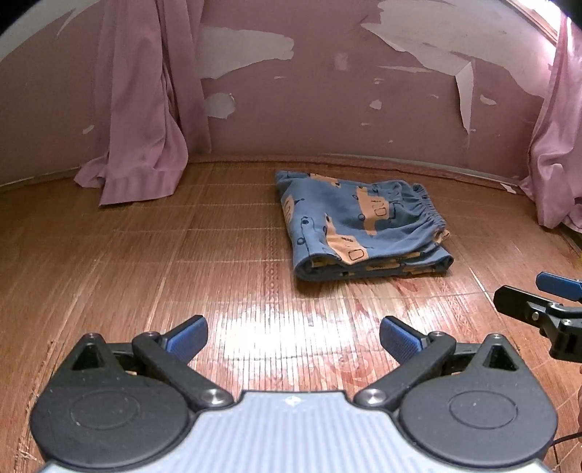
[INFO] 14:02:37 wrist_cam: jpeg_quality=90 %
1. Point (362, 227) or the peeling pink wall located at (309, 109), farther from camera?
The peeling pink wall located at (309, 109).
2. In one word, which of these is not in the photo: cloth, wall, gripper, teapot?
Teapot
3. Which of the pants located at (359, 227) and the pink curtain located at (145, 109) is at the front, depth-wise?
The pants.
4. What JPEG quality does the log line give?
90 %
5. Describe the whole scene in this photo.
A folded piece of cloth lies on a shiny brown wooden surface, with a worn, peeling wall and draped fabric behind it. Dark gripper parts with blue accents show along the bottom, and another dark and blue device is at the right edge.
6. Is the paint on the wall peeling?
Yes, in several patches.
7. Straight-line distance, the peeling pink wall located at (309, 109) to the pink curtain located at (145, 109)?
365mm.
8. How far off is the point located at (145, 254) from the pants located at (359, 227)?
274mm.
